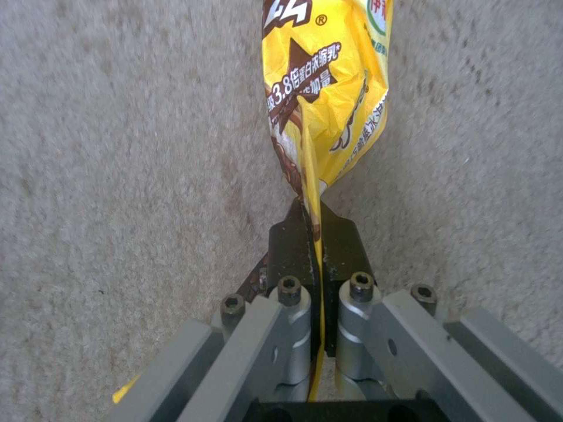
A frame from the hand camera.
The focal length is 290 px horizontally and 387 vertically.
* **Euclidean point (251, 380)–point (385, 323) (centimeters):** 3.9
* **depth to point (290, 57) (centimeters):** 12.4
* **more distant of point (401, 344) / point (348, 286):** point (348, 286)
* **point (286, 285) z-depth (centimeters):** 9.5
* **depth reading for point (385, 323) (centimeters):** 8.0
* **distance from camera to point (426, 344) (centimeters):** 6.7
